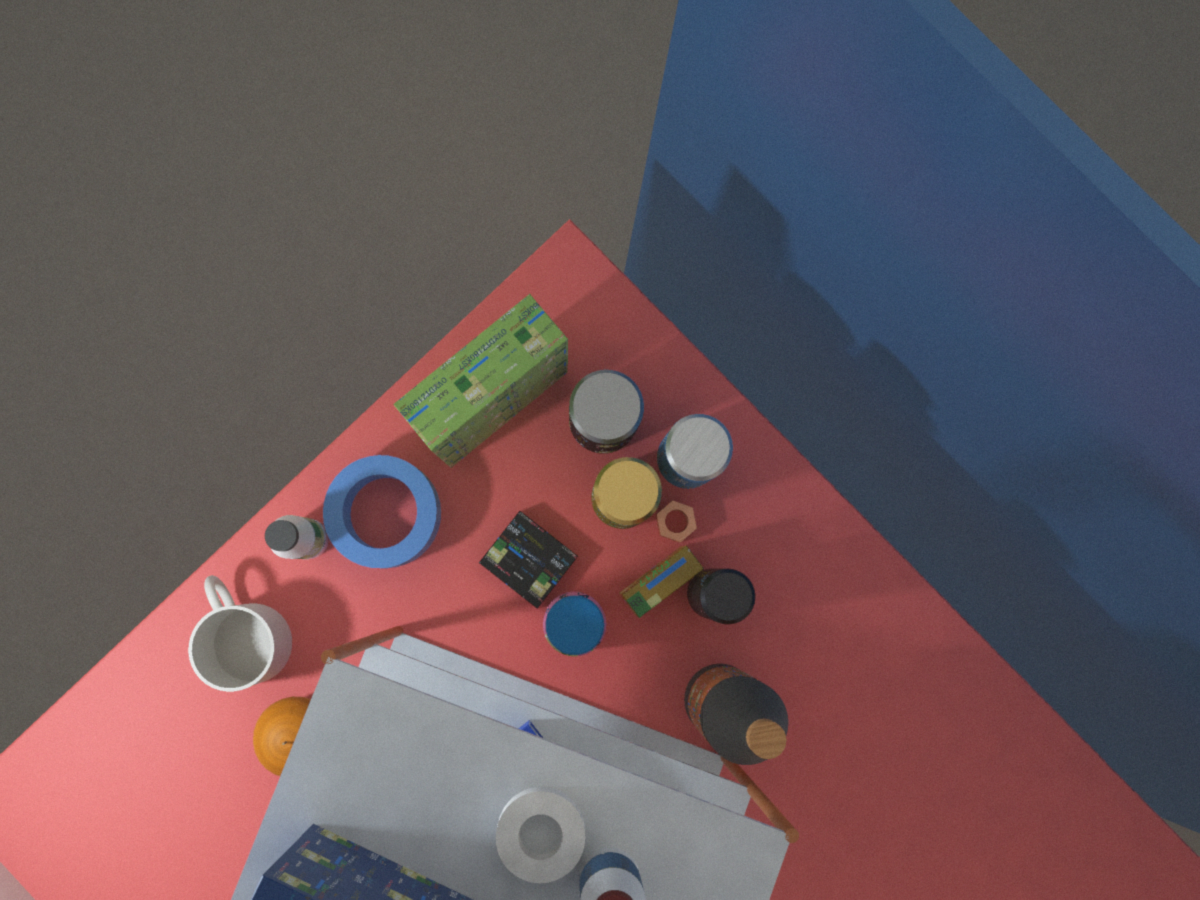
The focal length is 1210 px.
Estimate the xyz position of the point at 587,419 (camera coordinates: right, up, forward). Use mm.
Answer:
(-12, 30, 1190)

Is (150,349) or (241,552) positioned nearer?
(241,552)

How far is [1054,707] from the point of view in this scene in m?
1.931

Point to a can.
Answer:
(694, 451)

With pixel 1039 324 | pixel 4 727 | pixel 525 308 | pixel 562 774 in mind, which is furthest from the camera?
pixel 4 727

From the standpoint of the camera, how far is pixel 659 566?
1220 mm

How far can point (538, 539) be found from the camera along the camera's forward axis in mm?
1266

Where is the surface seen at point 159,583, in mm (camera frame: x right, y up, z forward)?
(-796, -241, 2188)

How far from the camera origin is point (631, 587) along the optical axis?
1217 millimetres

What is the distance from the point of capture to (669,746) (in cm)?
126.1

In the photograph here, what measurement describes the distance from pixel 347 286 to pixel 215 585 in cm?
111.1

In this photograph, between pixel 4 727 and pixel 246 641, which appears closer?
pixel 246 641

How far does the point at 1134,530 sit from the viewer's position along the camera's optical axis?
113.2cm

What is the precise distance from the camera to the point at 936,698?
1282mm

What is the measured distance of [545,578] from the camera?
126.2 centimetres

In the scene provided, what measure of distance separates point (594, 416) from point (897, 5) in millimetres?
519

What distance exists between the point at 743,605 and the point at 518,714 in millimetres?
239

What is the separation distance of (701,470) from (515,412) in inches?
8.78
